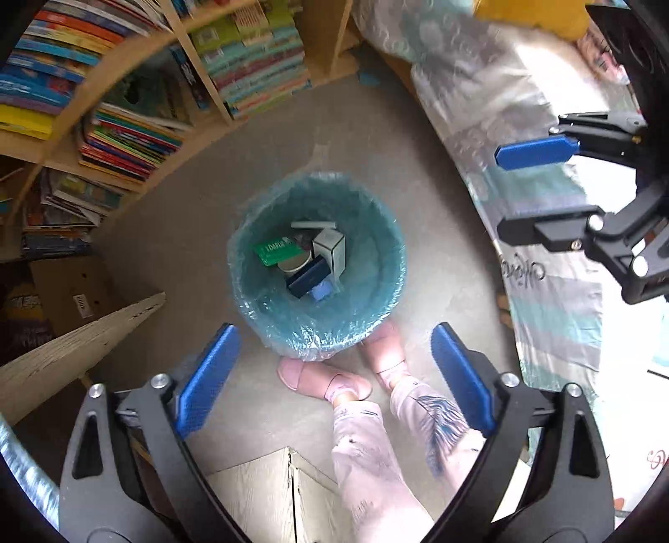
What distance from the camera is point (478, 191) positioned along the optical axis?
404 millimetres

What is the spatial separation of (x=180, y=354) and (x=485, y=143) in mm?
768

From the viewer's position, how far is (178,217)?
50.6cm

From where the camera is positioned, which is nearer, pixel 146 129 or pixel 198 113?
pixel 146 129

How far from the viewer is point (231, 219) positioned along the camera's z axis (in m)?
0.525

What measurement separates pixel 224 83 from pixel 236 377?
63.6 cm

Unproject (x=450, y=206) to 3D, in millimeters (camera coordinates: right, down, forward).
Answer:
(295, -148, 585)

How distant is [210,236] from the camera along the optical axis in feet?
1.708

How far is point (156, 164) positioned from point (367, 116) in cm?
52.0

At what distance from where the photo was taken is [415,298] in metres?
0.575

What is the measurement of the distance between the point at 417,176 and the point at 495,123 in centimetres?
29.1

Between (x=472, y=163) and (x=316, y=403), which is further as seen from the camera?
(x=316, y=403)

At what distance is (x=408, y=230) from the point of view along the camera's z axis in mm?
572

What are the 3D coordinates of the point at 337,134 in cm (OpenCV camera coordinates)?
(1.1, -30.5, 54.6)

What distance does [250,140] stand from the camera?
51.9 cm

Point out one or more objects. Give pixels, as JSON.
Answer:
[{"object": "white marker", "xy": [314, 225]}, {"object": "pale wooden board", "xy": [70, 355]}, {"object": "dark blue box", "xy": [307, 275]}, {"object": "white carton", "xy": [330, 250]}, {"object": "patterned bed cover", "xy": [541, 253]}, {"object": "green packet", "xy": [275, 250]}]

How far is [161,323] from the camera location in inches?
20.03
